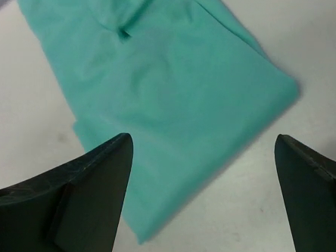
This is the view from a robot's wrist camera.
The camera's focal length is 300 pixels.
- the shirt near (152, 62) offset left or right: 5.0 centimetres to the left.
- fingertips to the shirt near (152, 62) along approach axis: 14.8 centimetres.
